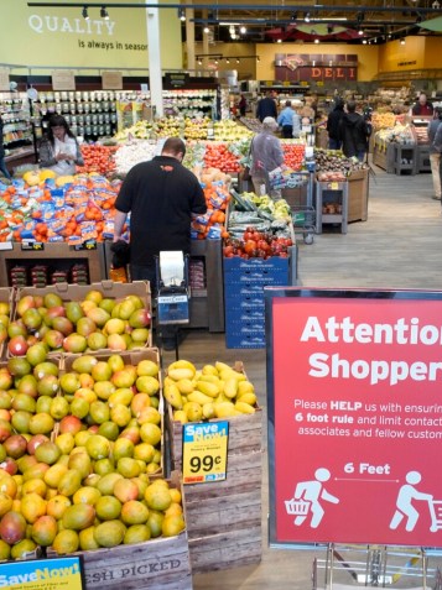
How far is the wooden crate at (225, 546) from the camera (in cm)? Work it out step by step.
Edges: (189, 552), (262, 545)
Actual size: about 34.7 cm
Size in the image = sqrt((262 - 189)^2 + (552 - 545)^2) = 73 px
Focal length: about 640 px
Distance from the camera = focal length * actual size / size in the image = 640 * 34.7 / 73 = 304.2 cm
